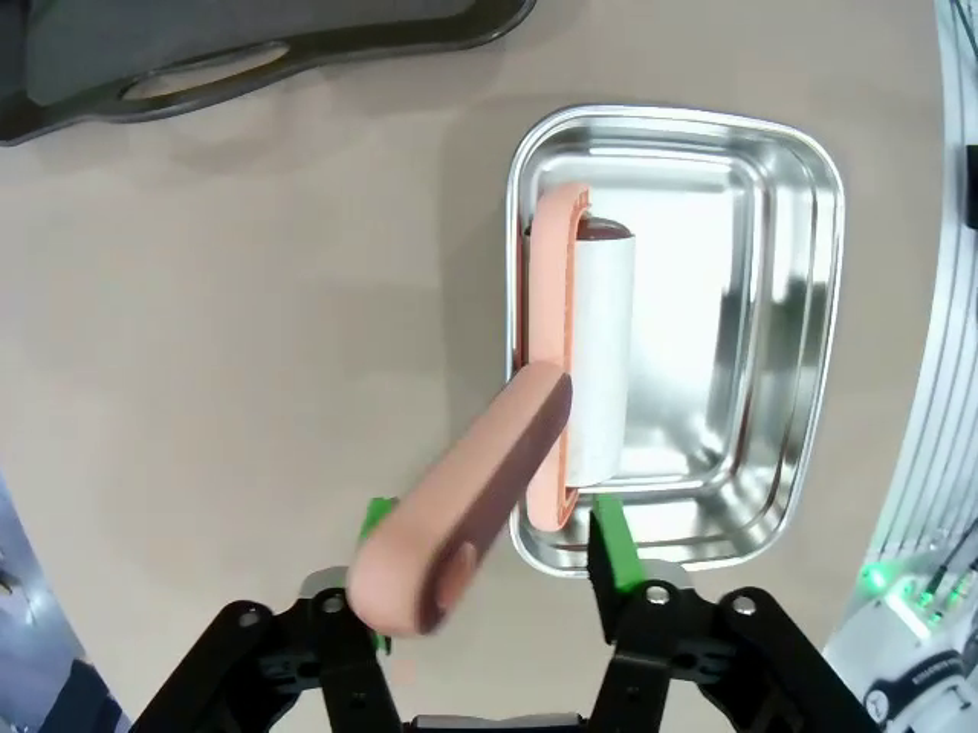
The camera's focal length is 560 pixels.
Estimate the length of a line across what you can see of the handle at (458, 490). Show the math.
Physical size ≈ 2.3 cm
Endpoints: (430, 467), (501, 527)
Size in the image = √((501 − 430)² + (527 − 467)²) = 93 px
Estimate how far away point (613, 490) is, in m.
0.267
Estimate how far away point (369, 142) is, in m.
0.218
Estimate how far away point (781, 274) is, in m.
0.219
